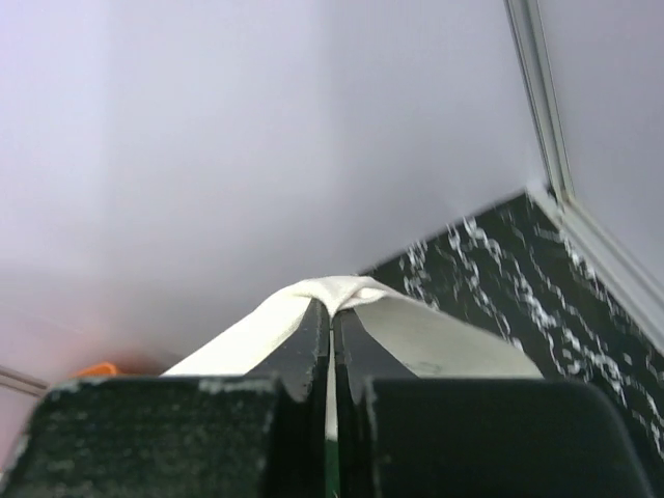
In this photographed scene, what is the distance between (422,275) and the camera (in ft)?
2.529

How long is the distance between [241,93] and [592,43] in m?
0.430

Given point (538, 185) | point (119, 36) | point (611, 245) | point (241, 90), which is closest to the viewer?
point (119, 36)

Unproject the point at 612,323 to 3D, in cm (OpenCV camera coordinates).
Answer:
(38.1, 9.6, 55.5)

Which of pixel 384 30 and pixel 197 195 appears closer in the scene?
pixel 384 30

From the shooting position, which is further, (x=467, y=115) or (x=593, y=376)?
(x=467, y=115)

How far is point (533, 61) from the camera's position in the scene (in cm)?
57.5

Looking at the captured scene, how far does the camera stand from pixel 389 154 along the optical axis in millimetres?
674

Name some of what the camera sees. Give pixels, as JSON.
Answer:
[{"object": "cream hem", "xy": [342, 292]}]

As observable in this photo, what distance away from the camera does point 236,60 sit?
0.535 metres

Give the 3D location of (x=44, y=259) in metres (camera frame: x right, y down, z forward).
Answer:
(-0.514, 0.011, 0.707)

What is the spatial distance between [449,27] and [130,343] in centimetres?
88.1

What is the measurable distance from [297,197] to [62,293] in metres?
0.490

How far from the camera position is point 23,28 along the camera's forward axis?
0.471 metres

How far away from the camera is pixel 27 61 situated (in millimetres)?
495

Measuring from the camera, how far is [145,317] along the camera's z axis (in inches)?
33.71

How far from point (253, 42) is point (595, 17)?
388mm

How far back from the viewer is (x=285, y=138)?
0.624 metres
